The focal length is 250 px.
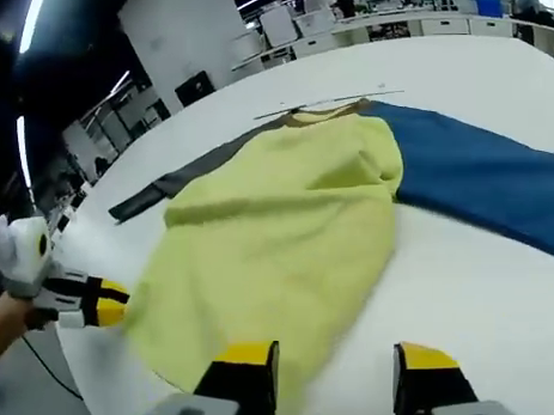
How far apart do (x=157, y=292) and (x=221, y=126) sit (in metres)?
0.442

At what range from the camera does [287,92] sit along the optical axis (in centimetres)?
55.4

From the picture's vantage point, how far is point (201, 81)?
2415 millimetres

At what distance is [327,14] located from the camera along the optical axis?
1776 millimetres

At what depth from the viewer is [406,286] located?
13.1 centimetres

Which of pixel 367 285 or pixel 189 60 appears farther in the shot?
pixel 189 60

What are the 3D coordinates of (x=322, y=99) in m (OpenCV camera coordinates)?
(0.074, -0.196, 0.422)

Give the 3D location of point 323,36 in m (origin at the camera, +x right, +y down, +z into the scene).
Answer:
(0.315, -1.503, 1.813)

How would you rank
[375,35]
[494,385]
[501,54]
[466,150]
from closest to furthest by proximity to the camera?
[494,385] → [466,150] → [501,54] → [375,35]

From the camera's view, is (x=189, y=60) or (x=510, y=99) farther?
(x=189, y=60)

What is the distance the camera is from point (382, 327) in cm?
12.1

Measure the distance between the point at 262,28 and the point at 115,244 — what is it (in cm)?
242.8

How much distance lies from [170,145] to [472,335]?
2.738 feet

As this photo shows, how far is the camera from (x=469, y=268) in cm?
11.6

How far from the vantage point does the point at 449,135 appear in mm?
203

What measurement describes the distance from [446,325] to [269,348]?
0.311ft

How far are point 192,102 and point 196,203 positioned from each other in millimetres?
2700

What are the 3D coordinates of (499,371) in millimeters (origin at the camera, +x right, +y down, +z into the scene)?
(106, 82, 68)

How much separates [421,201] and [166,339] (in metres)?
0.244

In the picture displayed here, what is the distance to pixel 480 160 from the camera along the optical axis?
0.534 feet

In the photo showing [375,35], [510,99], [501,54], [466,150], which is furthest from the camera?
[375,35]

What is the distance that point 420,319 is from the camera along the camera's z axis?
0.113 meters

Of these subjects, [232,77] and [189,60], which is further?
[232,77]
